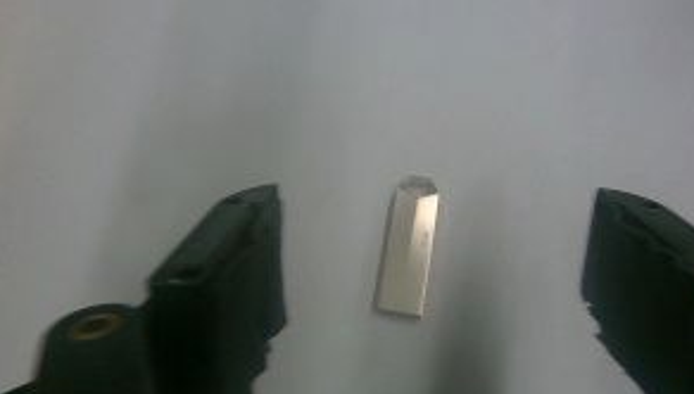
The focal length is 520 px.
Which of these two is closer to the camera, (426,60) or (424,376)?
(424,376)

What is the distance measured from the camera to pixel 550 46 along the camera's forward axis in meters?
0.159

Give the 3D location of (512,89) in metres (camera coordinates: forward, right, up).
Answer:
(0.155, 0.051, 0.033)

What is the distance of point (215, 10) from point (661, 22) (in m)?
0.144

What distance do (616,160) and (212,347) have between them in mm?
126

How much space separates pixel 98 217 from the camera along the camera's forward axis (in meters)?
0.154

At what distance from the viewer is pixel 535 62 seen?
15.7 centimetres

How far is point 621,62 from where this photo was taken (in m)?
0.155

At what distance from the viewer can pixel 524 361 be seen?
0.430 ft

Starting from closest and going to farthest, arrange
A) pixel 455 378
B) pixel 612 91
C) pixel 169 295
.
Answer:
pixel 169 295, pixel 455 378, pixel 612 91

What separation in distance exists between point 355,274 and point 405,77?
2.48 inches

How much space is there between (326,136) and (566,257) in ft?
0.254

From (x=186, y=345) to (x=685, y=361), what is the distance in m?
0.070

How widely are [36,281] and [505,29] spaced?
15.7 centimetres

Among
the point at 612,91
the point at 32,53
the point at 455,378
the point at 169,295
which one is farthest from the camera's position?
the point at 32,53

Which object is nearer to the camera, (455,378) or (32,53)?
(455,378)

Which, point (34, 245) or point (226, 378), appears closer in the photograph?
point (226, 378)

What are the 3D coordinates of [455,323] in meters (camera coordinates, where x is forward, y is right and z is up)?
(0.136, 0.029, -0.034)

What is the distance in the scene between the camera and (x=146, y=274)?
0.148m

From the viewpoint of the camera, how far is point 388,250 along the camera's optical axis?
0.143m

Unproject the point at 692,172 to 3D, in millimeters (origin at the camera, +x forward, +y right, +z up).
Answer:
(142, 101, 7)

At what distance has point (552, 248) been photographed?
0.139m

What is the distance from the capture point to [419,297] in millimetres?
138
